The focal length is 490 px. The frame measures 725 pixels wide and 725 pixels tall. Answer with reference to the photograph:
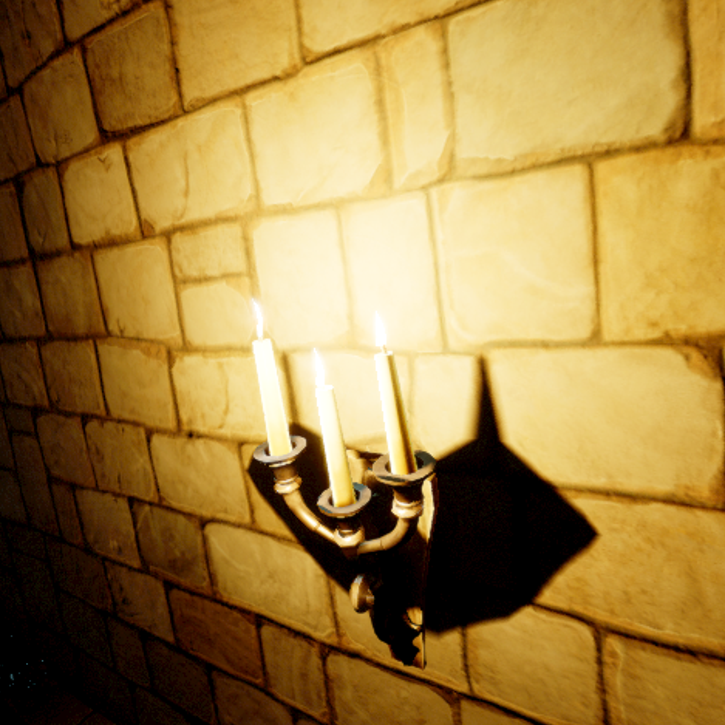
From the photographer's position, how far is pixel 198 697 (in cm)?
217

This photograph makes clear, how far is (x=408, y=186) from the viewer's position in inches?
43.5

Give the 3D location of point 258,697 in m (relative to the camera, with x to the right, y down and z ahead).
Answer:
(-0.39, 1.22, 1.95)

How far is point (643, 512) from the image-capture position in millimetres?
1065

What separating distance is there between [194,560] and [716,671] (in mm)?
1583

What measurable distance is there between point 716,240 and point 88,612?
2922 mm

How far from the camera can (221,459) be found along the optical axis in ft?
5.53

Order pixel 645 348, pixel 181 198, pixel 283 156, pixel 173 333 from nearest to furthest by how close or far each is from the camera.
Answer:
pixel 645 348 → pixel 283 156 → pixel 181 198 → pixel 173 333

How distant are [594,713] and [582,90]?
1.38 meters

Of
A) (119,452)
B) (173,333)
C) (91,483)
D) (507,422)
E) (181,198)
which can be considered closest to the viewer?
(507,422)

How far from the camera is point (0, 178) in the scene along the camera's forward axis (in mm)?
1939

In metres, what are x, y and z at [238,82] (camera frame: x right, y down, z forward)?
(-0.33, -0.76, 1.25)

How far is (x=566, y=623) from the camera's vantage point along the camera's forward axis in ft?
4.04

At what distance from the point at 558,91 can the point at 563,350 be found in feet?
1.67

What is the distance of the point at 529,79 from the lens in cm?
93

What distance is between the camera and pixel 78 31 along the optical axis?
1.50 m

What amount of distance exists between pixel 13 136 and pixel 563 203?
2.06 m

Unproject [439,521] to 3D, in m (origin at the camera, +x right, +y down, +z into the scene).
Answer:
(0.19, 0.40, 1.32)

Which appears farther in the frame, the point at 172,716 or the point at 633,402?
the point at 172,716

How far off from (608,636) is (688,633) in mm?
161

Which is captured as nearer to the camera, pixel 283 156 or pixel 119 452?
pixel 283 156

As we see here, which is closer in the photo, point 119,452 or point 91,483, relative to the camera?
point 119,452

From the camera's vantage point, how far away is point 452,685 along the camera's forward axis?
1.46 meters
